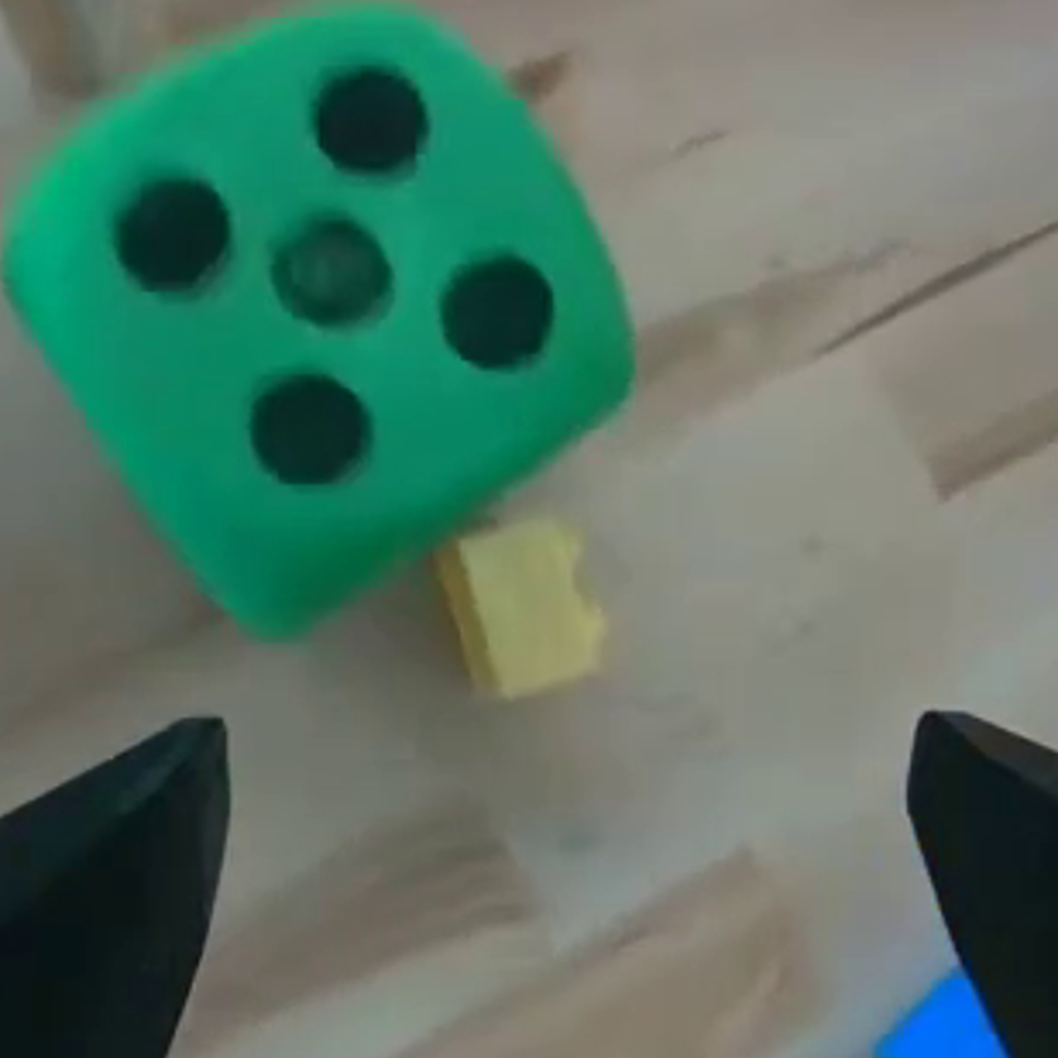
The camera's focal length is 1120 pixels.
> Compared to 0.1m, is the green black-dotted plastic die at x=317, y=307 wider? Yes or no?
No.
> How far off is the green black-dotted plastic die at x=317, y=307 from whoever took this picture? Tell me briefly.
Depth: 0.158m.
